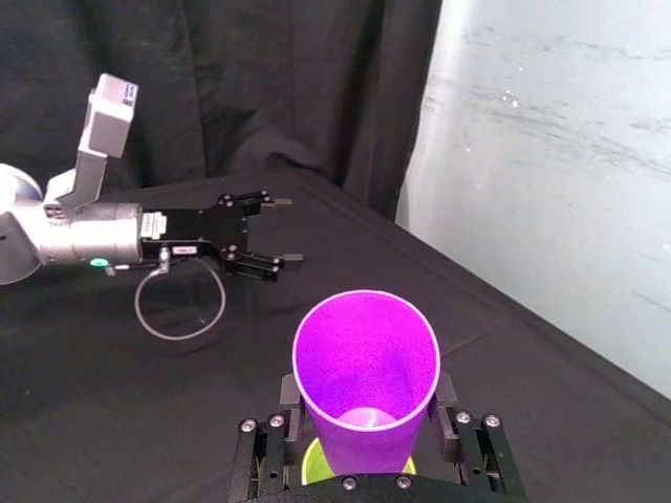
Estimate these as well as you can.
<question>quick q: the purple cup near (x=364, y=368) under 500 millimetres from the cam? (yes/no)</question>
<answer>Yes.</answer>
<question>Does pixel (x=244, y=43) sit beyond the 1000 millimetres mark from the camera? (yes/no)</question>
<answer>No.</answer>
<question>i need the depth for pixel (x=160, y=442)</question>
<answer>Roughly 339 millimetres.</answer>
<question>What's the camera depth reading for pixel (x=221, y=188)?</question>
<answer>Roughly 792 millimetres.</answer>
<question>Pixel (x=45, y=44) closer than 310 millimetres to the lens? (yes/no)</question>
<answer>No.</answer>
